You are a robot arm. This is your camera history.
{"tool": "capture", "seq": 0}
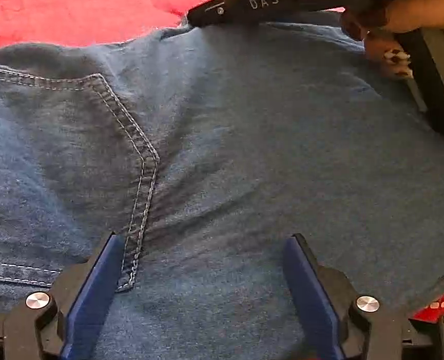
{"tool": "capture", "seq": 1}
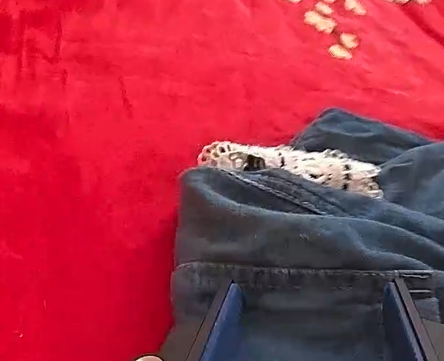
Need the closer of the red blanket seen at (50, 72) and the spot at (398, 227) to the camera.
The spot at (398, 227).
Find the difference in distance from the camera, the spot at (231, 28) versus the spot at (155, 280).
About 9.6 centimetres.
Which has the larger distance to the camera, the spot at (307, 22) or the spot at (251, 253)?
The spot at (307, 22).
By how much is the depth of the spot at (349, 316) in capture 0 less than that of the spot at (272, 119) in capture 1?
13.9 centimetres.
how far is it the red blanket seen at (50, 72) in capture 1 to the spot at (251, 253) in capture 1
About 15.6 centimetres.
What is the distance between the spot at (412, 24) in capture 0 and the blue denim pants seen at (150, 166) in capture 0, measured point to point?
About 14.7 centimetres.
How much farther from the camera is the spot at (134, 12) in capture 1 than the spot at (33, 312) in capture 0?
17.8 centimetres.
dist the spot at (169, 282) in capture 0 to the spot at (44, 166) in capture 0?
About 6.5 centimetres.
